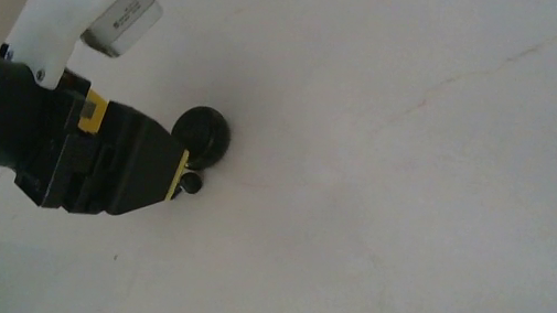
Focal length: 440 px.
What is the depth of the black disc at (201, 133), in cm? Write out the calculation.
True size ≈ 4.6 cm
Edges: (190, 109), (215, 162)
Apparent size = √((215 - 190)² + (162 - 109)²) = 59 px
Depth = focal length × true size / apparent size = 440 × 4.6 / 59 = 34.3 cm
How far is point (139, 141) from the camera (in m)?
0.241
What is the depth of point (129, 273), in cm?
34.2
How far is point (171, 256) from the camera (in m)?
0.325
